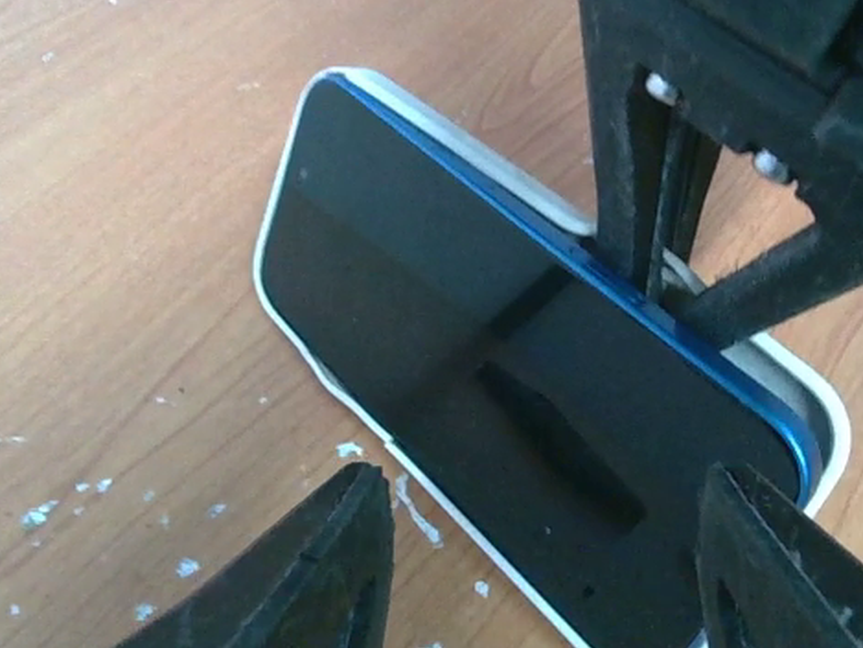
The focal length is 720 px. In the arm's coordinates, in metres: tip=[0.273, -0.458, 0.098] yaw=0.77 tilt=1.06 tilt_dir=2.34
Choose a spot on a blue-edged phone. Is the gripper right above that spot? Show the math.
Blue-edged phone: at (488, 372)
Going straight down, the gripper lands at: (549, 607)
Error right in the picture ≈ -0.013 m
Error up in the picture ≈ 0.042 m
Picture right, in the arm's axes = (cos(yaw), sin(yaw)) = (cos(0.77), sin(0.77)) = (0.718, 0.696)
Picture up, in the arm's axes = (-sin(yaw), cos(yaw)) = (-0.696, 0.718)
Move = error right · picture right + error up · picture up = -0.013 · (0.718, 0.696) + 0.042 · (-0.696, 0.718) = (-0.039, 0.021) m
New position = tip + move = (0.273, -0.458) + (-0.039, 0.021) = (0.234, -0.437) m
Length of the move = √((-0.039)² + 0.021²) = 0.044 m
Lined up (within 0.02 m)? 0.044 ≥ 0.02, so no
